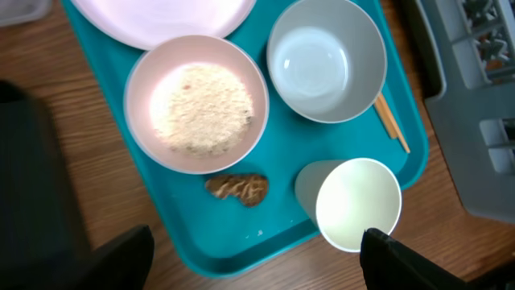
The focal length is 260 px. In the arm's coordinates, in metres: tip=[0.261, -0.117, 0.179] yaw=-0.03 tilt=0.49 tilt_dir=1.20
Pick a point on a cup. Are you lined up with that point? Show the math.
Cup: at (348, 190)
Spot straight below the gripper: (227, 181)
Offset right in the image ≈ 0.113 m
Offset up in the image ≈ -0.007 m
Image right, in the arm's axes = (cos(yaw), sin(yaw)) = (cos(-0.03), sin(-0.03)) = (1.000, -0.030)
Image up, in the arm's axes = (-sin(yaw), cos(yaw)) = (0.030, 1.000)
Move = offset right * image right + offset up * image up = 0.113 * (1.000, -0.030) + (-0.007) * (0.030, 1.000) = (0.113, -0.010) m
Target = tip + move = (0.261, -0.117) + (0.113, -0.010) = (0.374, -0.127) m
Length of the move = sqrt(0.113^2 + (-0.010)^2) = 0.113 m
Lined up (within 0.02 m)? 0.113 >= 0.02, so no
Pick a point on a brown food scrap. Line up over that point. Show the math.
Brown food scrap: at (245, 186)
Spot straight below the gripper: (227, 181)
Offset right in the image ≈ 0.018 m
Offset up in the image ≈ -0.004 m
Image right, in the arm's axes = (cos(yaw), sin(yaw)) = (cos(-0.03), sin(-0.03)) = (1.000, -0.030)
Image up, in the arm's axes = (-sin(yaw), cos(yaw)) = (0.030, 1.000)
Move = offset right * image right + offset up * image up = 0.018 * (1.000, -0.030) + (-0.004) * (0.030, 1.000) = (0.018, -0.005) m
Target = tip + move = (0.261, -0.117) + (0.018, -0.005) = (0.279, -0.122) m
Length of the move = sqrt(0.018^2 + (-0.005)^2) = 0.019 m
Lined up before the move (within 0.02 m)? 0.019 < 0.02, so yes
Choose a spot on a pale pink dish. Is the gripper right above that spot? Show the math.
Pale pink dish: at (185, 51)
Spot straight below the gripper: (227, 181)
Offset right in the image ≈ -0.040 m
Offset up in the image ≈ 0.120 m
Image right, in the arm's axes = (cos(yaw), sin(yaw)) = (cos(-0.03), sin(-0.03)) = (1.000, -0.030)
Image up, in the arm's axes = (-sin(yaw), cos(yaw)) = (0.030, 1.000)
Move = offset right * image right + offset up * image up = -0.040 * (1.000, -0.030) + 0.120 * (0.030, 1.000) = (-0.036, 0.121) m
Target = tip + move = (0.261, -0.117) + (-0.036, 0.121) = (0.225, 0.004) m
Length of the move = sqrt((-0.036)^2 + 0.121^2) = 0.126 m
Lined up (within 0.02 m)? 0.126 >= 0.02, so no
